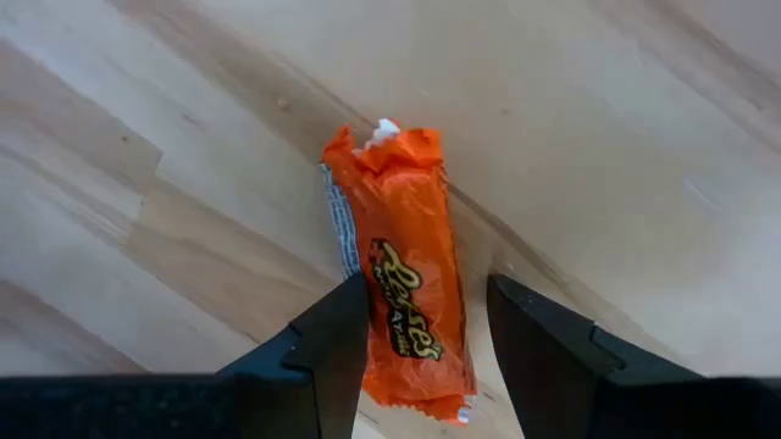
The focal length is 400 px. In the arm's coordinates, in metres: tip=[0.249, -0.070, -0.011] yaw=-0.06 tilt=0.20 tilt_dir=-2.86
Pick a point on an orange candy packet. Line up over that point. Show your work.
Orange candy packet: at (406, 287)
Where the gripper would land: (430, 291)
Offset right in the picture ≈ -0.004 m
Offset up in the picture ≈ 0.011 m
Picture right, in the arm's axes = (cos(yaw), sin(yaw)) = (cos(-0.06), sin(-0.06)) = (0.998, -0.060)
Picture up, in the arm's axes = (-sin(yaw), cos(yaw)) = (0.060, 0.998)
Move = offset right × picture right + offset up × picture up = -0.004 × (0.998, -0.060) + 0.011 × (0.060, 0.998) = (-0.003, 0.011) m
Goal = tip + move = (0.249, -0.070) + (-0.003, 0.011) = (0.246, -0.059) m
Distance to move = √((-0.003)² + 0.011²) = 0.011 m
Lined up before the move (within 0.02 m)? 0.011 < 0.02, so yes
